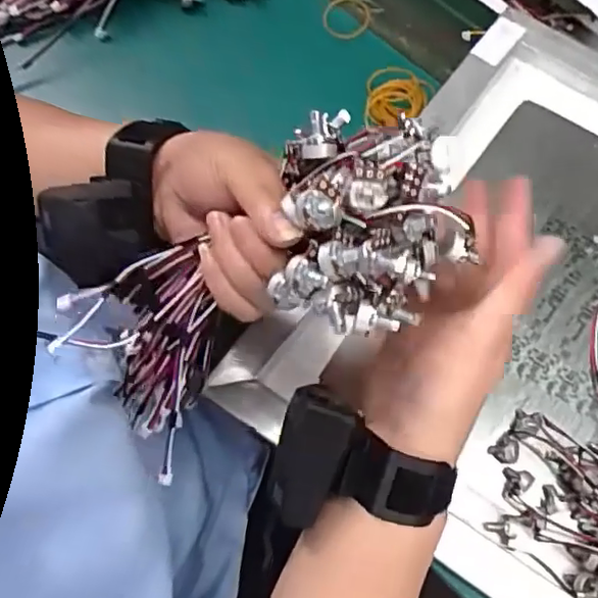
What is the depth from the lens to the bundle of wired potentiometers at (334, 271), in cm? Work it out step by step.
Edge pixels: (119, 397), (436, 161)
Real size parallel to the image plane ≈ 19.9 cm
Apparent size = √((436 − 119)² + (397 − 161)²) = 395 px
Focal length ≈ 610 px
Depth = focal length × real size / apparent size = 610 × 19.9 / 395 = 30.7 cm
